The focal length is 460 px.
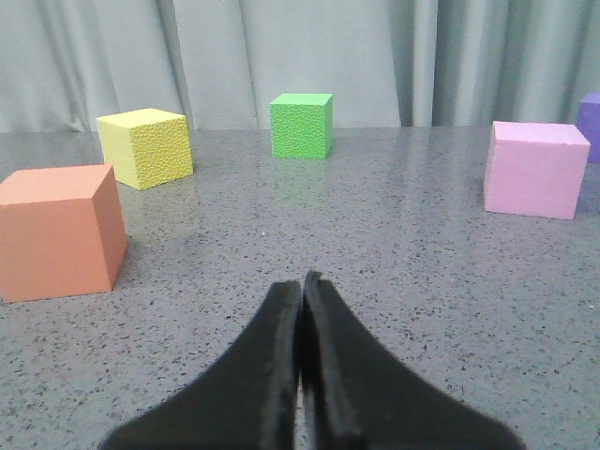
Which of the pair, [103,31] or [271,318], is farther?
[103,31]

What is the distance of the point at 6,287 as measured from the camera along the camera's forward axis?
0.877 feet

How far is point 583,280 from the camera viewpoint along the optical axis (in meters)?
0.279

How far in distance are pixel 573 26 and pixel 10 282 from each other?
0.672m

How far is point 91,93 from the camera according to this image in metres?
0.631

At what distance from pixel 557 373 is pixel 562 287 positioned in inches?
3.05

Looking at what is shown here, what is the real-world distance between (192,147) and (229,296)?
33.2 centimetres

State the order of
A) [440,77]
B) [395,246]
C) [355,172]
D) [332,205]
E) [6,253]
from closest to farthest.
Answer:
[6,253], [395,246], [332,205], [355,172], [440,77]

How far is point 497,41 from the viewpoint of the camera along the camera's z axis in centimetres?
62.1

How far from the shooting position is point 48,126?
64.9cm

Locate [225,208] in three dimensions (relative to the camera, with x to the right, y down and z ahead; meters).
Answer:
(-0.064, 0.004, 0.391)

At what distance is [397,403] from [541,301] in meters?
0.233

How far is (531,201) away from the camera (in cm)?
35.6

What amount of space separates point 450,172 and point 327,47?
249 mm

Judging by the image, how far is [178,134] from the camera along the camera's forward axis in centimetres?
44.9

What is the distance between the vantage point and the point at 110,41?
59.2cm

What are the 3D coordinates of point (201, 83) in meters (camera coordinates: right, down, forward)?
(-0.131, -0.158, 0.608)

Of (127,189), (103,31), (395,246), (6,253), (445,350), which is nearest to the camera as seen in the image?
(445,350)

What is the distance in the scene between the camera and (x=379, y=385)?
7.0cm

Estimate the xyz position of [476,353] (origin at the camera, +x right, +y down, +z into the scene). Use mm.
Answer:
(85, 72, 224)

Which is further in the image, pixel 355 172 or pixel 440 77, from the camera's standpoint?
pixel 440 77

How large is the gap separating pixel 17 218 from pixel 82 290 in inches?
2.18

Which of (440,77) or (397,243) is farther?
(440,77)
